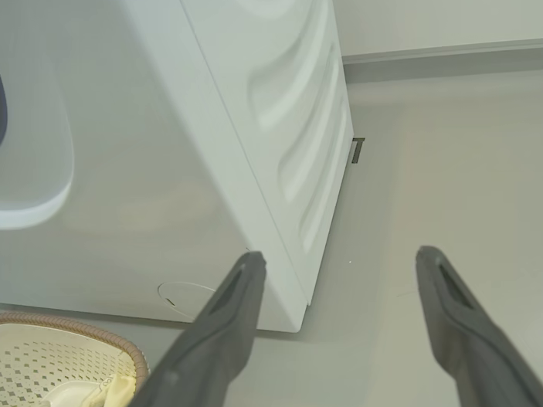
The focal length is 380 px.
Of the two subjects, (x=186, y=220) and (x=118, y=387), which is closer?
(x=186, y=220)

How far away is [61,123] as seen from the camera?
32.7 cm

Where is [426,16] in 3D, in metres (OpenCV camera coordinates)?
(0.318, -0.388, 0.754)

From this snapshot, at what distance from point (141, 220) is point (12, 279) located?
0.341 m

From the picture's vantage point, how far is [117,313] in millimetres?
588

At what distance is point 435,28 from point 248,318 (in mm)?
855

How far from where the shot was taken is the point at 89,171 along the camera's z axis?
335 millimetres

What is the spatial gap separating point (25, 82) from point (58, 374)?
1.262 ft

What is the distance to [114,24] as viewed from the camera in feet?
0.739

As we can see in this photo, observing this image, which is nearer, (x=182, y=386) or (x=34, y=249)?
(x=182, y=386)

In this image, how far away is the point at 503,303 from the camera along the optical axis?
44.1 centimetres

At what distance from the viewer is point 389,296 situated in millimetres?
499

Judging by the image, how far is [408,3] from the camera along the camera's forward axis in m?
0.746

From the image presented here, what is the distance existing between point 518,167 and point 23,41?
25.73 inches

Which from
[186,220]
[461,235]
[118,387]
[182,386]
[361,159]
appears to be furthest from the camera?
[361,159]

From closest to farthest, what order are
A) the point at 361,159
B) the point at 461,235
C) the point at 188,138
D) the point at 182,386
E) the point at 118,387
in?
1. the point at 182,386
2. the point at 188,138
3. the point at 118,387
4. the point at 461,235
5. the point at 361,159

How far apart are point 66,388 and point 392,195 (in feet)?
1.747

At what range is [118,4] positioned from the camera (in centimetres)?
21.9

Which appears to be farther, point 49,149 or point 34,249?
point 34,249

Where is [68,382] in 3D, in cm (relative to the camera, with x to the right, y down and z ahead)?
(-25.4, 22.8, 52.7)

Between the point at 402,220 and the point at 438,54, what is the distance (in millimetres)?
448

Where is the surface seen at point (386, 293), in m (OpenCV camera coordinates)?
(0.156, 0.123, 0.504)

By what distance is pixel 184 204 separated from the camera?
33.1 cm
